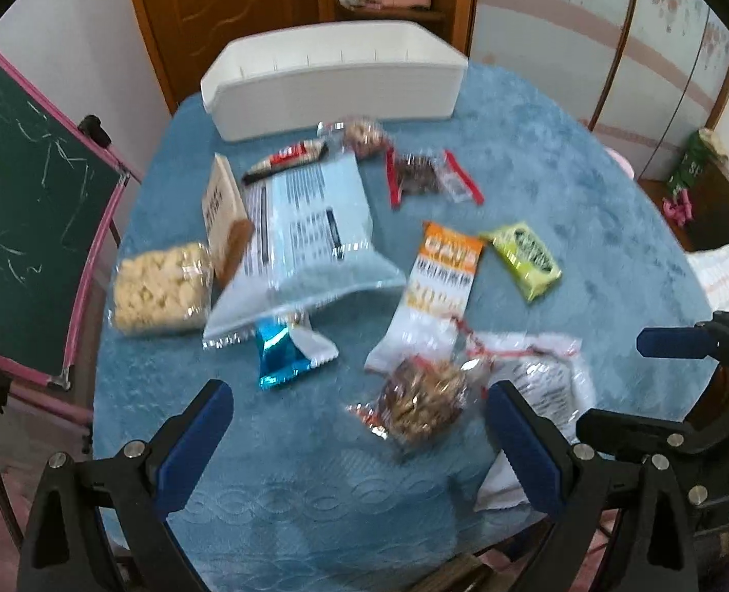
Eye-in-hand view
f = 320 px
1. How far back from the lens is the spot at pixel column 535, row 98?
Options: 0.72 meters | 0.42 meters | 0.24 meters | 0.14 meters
0.42 meters
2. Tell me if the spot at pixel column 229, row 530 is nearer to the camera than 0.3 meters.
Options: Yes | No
Yes
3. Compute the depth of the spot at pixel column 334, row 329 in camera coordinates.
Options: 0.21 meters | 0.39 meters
0.21 meters
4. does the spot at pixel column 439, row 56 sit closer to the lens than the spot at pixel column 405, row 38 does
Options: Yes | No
Yes
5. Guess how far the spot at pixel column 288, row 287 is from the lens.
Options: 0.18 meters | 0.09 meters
0.18 meters
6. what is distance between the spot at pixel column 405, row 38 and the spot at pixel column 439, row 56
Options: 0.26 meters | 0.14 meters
0.14 meters
